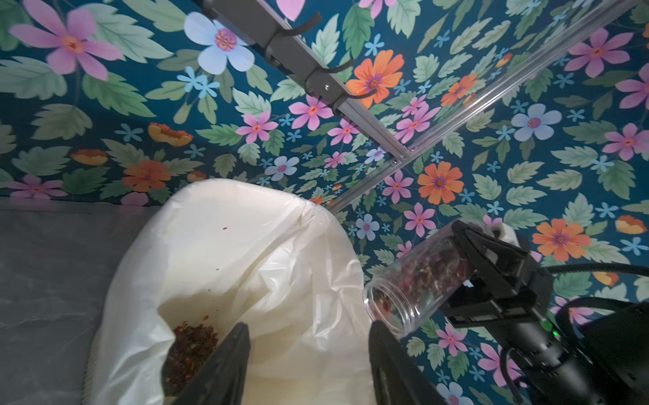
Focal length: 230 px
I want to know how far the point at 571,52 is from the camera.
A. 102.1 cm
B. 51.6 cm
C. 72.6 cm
B
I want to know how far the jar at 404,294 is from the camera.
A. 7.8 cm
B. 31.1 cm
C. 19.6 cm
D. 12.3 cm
C
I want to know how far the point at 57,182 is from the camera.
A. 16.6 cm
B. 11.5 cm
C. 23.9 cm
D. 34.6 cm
D
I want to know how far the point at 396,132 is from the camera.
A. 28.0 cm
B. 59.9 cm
B
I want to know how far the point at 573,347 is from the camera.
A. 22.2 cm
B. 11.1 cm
A
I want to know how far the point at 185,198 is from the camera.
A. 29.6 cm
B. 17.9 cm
B
